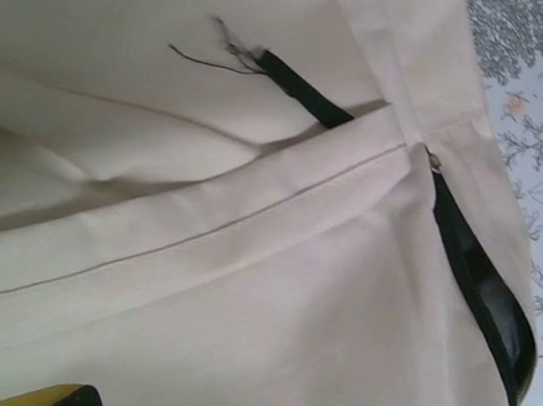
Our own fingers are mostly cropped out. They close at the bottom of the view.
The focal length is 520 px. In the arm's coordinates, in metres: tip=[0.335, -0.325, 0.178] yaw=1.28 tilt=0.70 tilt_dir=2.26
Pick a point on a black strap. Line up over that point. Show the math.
Black strap: at (330, 115)
Going straight down, the gripper lands at: (219, 333)
Offset right in the picture ~ 0.044 m
Offset up in the picture ~ 0.093 m
Picture right, in the arm's axes = (cos(yaw), sin(yaw)) = (cos(1.28), sin(1.28)) = (0.287, 0.958)
Picture up, in the arm's axes = (-sin(yaw), cos(yaw)) = (-0.958, 0.287)
Move = offset right * picture right + offset up * picture up = 0.044 * (0.287, 0.958) + 0.093 * (-0.958, 0.287) = (-0.076, 0.069) m
New position = tip + move = (0.335, -0.325) + (-0.076, 0.069) = (0.259, -0.256) m
Length of the move = sqrt((-0.076)**2 + 0.069**2) = 0.103 m
Lined up already (within 0.02 m)? 0.103 >= 0.02, so no
